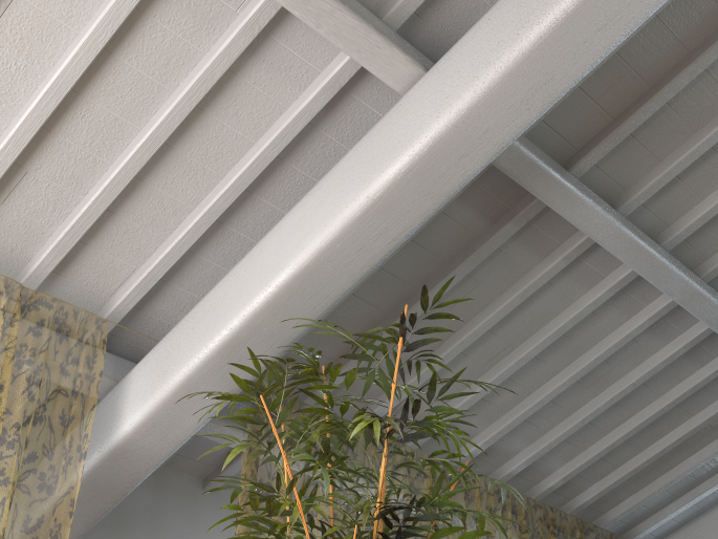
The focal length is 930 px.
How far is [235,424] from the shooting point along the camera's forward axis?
4.69 metres

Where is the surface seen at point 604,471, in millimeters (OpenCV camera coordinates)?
(1662, 1373, 6446)

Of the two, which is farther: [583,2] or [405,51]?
[405,51]

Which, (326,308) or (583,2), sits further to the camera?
(326,308)

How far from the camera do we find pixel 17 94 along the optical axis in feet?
11.1

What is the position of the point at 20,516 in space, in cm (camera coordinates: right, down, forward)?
(-324, 237, 869)

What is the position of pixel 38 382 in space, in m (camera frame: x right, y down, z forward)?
(-3.35, 1.18, 9.50)

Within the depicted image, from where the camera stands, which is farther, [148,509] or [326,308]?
[148,509]

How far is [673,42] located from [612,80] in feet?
0.94

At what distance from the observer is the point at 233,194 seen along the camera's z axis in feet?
12.8

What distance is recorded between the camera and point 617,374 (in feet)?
18.7

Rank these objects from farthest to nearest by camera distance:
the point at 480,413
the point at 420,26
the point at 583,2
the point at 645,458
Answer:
the point at 645,458 > the point at 480,413 > the point at 420,26 > the point at 583,2

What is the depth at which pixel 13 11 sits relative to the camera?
318 cm

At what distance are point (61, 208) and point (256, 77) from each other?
0.99 metres

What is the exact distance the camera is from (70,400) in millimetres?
9011

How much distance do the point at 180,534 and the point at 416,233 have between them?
86.9 inches

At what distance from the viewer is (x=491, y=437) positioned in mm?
5687

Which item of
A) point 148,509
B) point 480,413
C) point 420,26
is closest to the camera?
point 420,26

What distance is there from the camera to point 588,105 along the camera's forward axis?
4179 mm

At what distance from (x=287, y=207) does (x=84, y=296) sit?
39.9 inches

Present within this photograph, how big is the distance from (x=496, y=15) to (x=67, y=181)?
5.88 ft

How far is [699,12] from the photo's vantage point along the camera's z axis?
13.1ft

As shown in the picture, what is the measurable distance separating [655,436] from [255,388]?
12.5 ft
